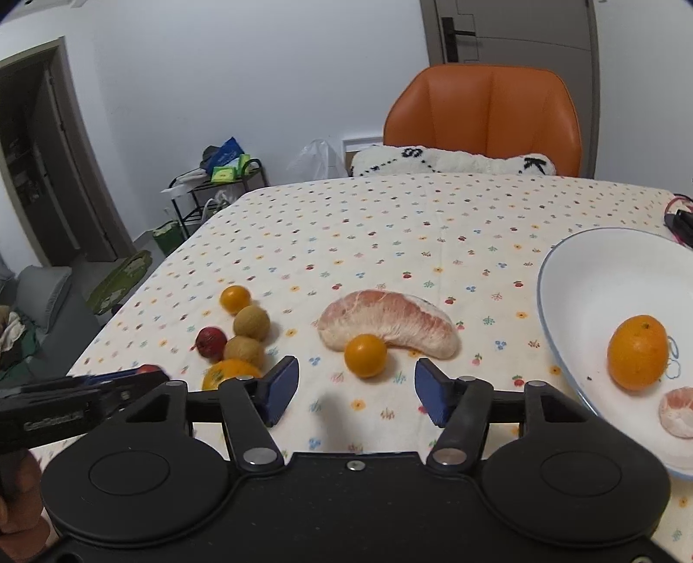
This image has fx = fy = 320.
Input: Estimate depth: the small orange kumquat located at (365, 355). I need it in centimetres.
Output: 17.5
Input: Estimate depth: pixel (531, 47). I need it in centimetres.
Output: 103.4
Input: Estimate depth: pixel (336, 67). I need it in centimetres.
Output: 133.8
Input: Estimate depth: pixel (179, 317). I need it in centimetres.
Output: 25.9
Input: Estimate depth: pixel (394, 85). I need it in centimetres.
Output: 134.7
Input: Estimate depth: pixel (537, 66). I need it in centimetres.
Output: 108.5
